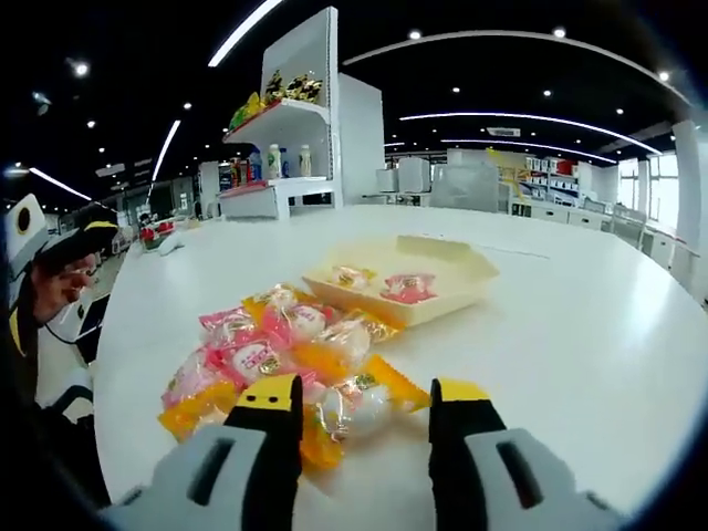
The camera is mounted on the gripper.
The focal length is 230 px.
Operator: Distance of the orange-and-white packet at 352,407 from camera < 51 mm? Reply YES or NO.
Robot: NO
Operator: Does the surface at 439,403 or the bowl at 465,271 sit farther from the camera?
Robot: the bowl at 465,271
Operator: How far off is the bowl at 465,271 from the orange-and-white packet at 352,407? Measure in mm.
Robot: 218 mm
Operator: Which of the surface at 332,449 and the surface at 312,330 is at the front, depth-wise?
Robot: the surface at 332,449
